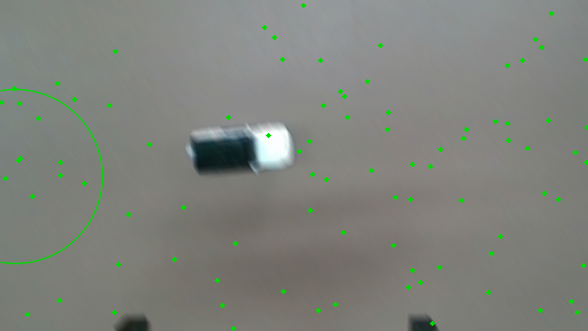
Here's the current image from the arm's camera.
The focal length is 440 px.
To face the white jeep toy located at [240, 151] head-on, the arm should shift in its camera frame up.
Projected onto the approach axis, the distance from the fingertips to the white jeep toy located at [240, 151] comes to 39.9cm.
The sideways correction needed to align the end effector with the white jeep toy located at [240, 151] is 7.6cm left.
